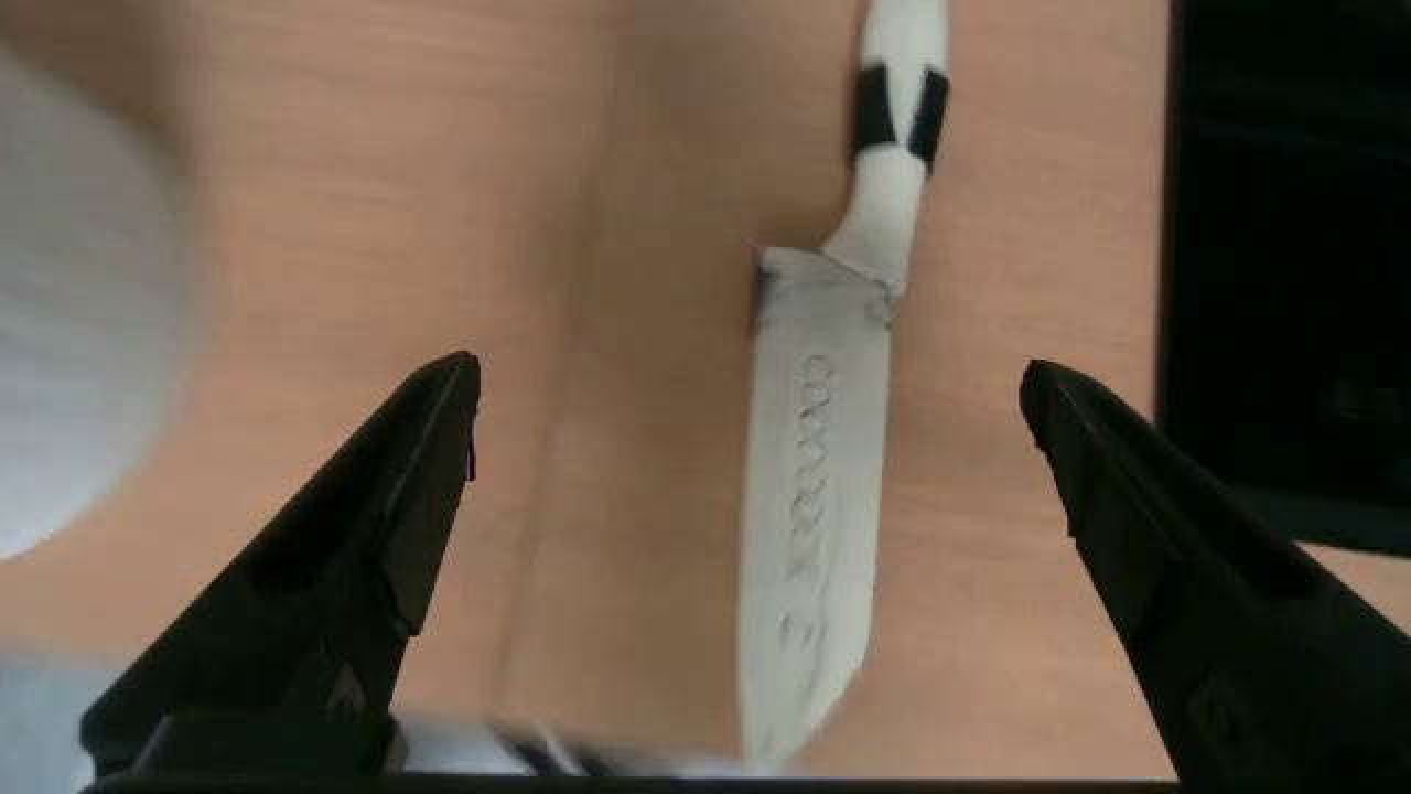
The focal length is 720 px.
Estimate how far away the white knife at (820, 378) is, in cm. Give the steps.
Actual size ≈ 4.7 cm
Edge pixels: (754, 369), (887, 388)
Apparent size = sqrt((887 - 754)^2 + (388 - 369)^2) = 134 px
Distance = focal length * actual size / apparent size = 720 * 4.7 / 134 = 25.3 cm
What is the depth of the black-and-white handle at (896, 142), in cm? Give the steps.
Actual size ≈ 3.0 cm
Edge pixels: (855, 135), (935, 150)
Apparent size = sqrt((935 - 855)^2 + (150 - 135)^2) = 81 px
Distance = focal length * actual size / apparent size = 720 * 3.0 / 81 = 26.7 cm
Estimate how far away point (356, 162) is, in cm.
27.5
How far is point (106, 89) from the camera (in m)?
0.28
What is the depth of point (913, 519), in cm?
25.6
